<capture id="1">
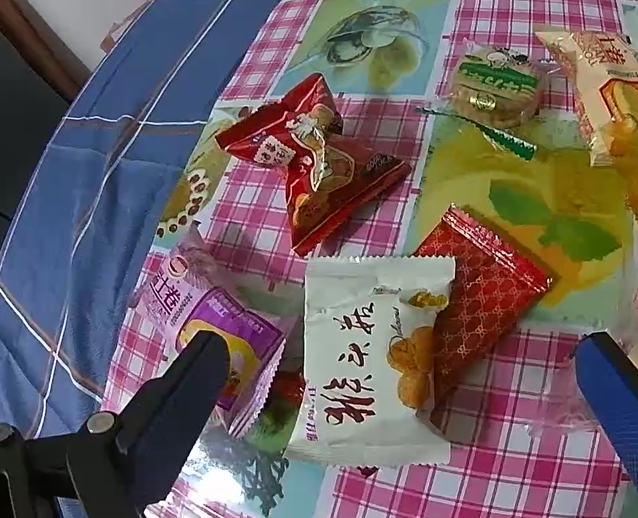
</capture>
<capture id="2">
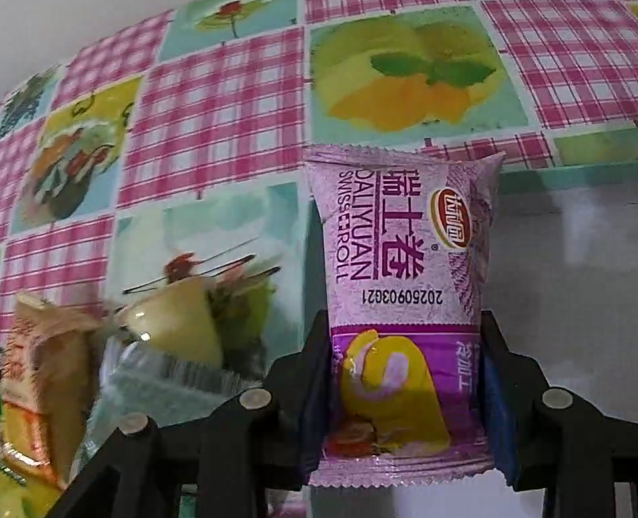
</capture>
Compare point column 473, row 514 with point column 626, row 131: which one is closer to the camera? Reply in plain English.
Looks like point column 473, row 514.
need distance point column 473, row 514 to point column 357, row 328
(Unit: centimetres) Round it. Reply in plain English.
9 centimetres
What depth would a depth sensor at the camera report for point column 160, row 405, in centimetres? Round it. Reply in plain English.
I'd say 12 centimetres.
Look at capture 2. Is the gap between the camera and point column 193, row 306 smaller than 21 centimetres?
yes
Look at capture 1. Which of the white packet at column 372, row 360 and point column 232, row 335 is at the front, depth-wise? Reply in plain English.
Closer: the white packet at column 372, row 360
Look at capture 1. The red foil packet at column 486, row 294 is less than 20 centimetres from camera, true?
yes
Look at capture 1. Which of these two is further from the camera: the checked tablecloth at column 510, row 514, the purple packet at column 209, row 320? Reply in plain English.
The purple packet is further away.
